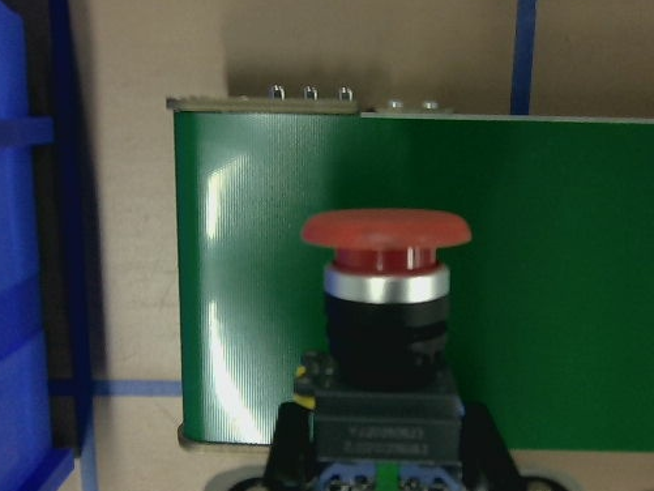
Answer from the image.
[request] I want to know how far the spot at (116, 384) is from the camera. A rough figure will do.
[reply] 36 centimeters
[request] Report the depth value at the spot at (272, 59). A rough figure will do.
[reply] 31 centimeters
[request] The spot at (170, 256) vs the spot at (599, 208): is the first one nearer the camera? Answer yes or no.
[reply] No
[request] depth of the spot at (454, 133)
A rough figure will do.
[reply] 25 centimeters
